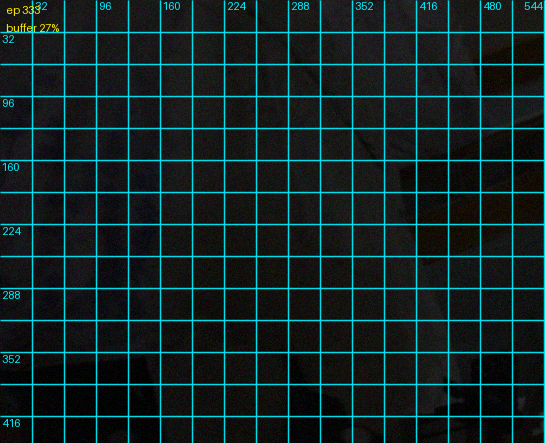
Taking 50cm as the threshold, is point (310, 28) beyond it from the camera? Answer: No.
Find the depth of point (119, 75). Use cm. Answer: 10.8cm.
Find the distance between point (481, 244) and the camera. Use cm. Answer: 178.2cm.
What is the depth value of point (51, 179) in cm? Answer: 7.1cm.
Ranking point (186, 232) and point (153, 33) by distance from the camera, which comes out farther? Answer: Point (153, 33).
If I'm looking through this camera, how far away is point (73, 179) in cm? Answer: 7.6cm.
